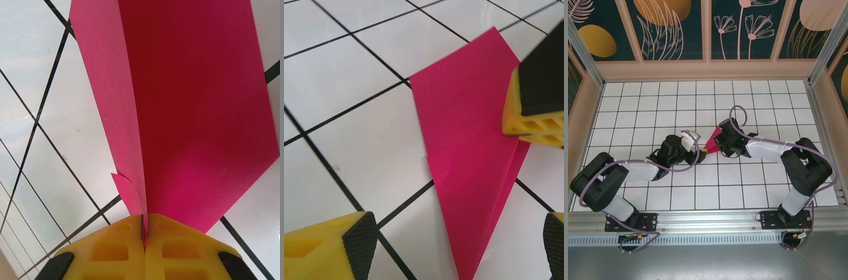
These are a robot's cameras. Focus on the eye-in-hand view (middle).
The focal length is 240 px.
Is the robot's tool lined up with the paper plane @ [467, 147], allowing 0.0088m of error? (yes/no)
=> No
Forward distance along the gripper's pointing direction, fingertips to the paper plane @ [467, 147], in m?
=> 0.095
